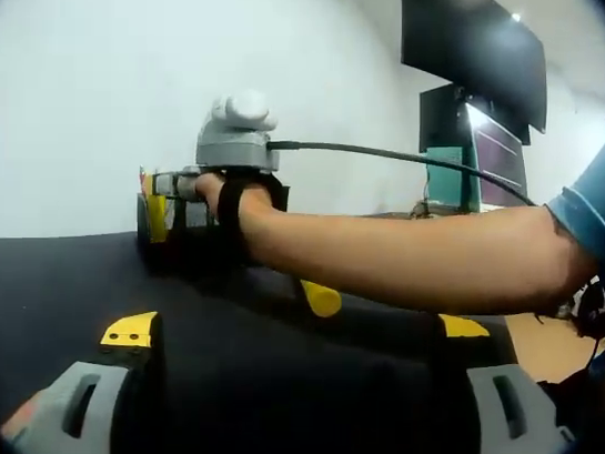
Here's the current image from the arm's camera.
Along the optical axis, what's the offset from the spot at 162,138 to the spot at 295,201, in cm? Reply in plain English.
The spot at 295,201 is farther by 45.3 centimeters.
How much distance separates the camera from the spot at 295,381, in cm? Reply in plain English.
The spot at 295,381 sits about 12.5 centimeters away.
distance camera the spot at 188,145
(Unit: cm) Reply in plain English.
Close to 55.1 centimeters.
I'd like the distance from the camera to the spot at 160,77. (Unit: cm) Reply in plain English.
About 43.0 centimeters.
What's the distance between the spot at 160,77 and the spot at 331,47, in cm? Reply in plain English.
93.8 centimeters or so.
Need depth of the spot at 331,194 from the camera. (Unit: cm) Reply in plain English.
That's 114.0 centimeters.
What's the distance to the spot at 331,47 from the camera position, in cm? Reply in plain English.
That's 96.6 centimeters.
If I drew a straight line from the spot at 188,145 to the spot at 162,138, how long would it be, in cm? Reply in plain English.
I get 8.0 centimeters.
